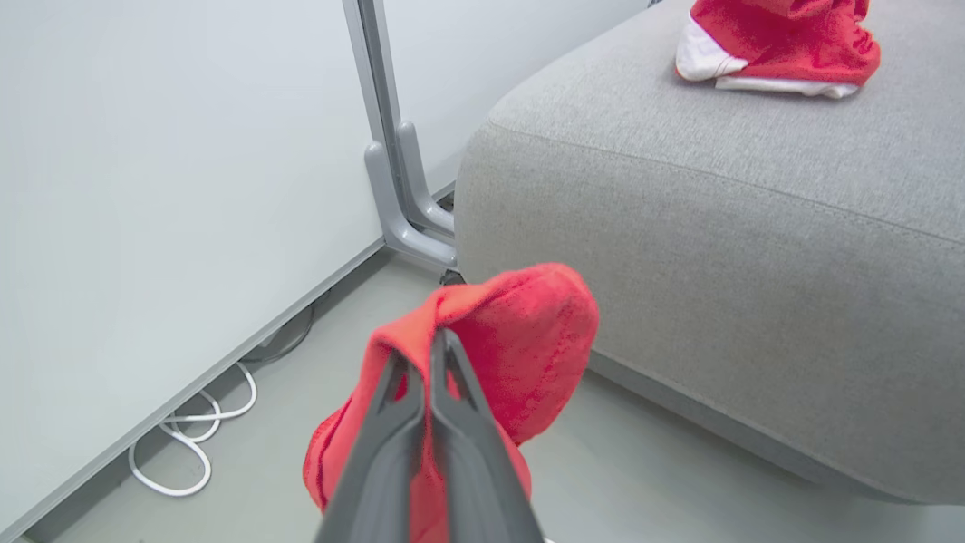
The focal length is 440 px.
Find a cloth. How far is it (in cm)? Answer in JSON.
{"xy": [787, 46], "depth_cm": 34.7}
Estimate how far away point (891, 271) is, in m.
0.279
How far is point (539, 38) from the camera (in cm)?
92.3
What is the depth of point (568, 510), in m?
0.497
